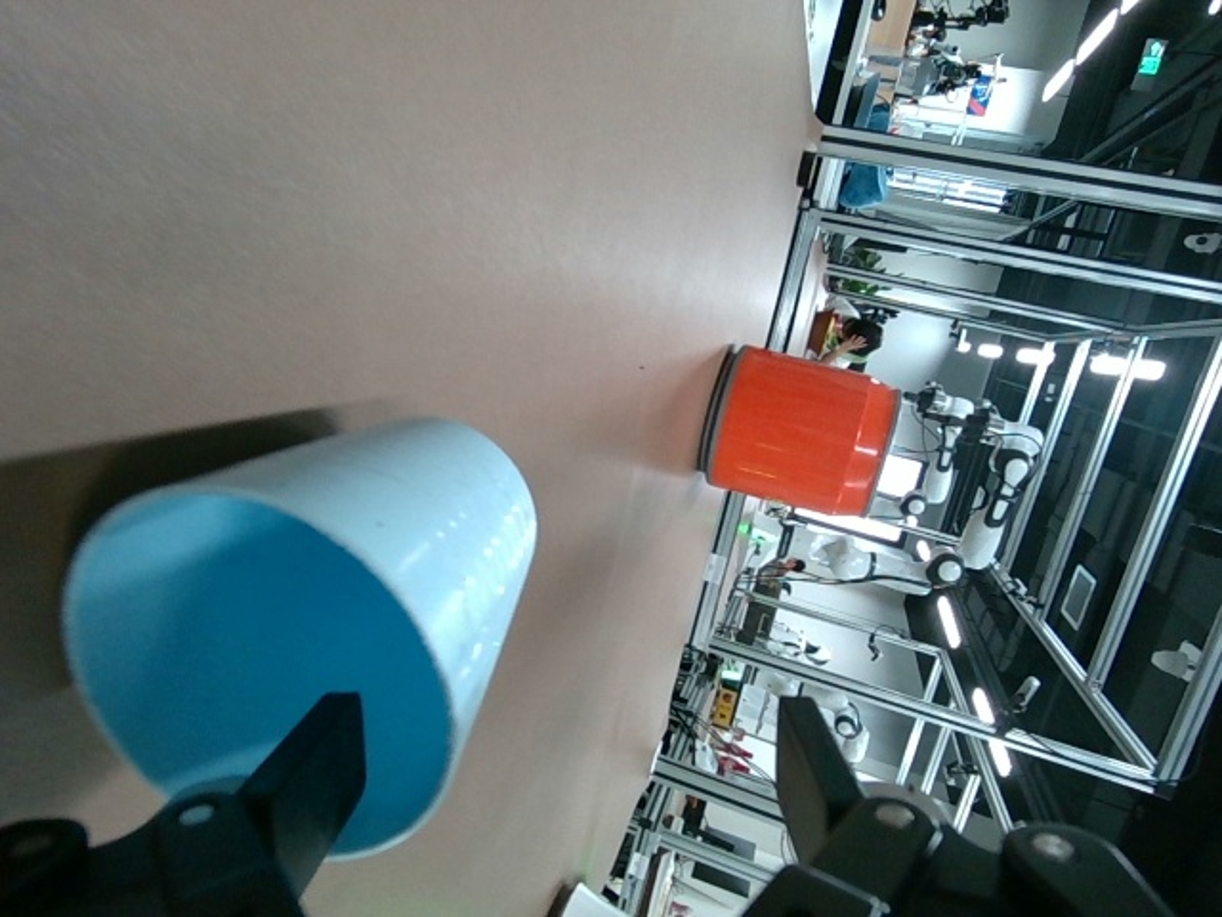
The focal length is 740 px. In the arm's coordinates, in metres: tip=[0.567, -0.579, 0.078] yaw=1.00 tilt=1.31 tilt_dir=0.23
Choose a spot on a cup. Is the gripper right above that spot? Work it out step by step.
Cup: at (218, 553)
Going straight down, the gripper lands at: (311, 654)
Error right in the image ~ 0.003 m
Error up in the image ~ 0.030 m
Image right, in the arm's axes = (cos(yaw), sin(yaw)) = (cos(1.00), sin(1.00)) = (0.540, 0.841)
Image up, in the arm's axes = (-sin(yaw), cos(yaw)) = (-0.841, 0.540)
Move = error right * image right + error up * image up = 0.003 * (0.540, 0.841) + 0.030 * (-0.841, 0.540) = (-0.024, 0.019) m
Target = tip + move = (0.567, -0.579) + (-0.024, 0.019) = (0.543, -0.560) m
Distance to move = sqrt((-0.024)**2 + 0.019**2) = 0.031 m
Lined up (within 0.02 m)? 0.031 >= 0.02, so no
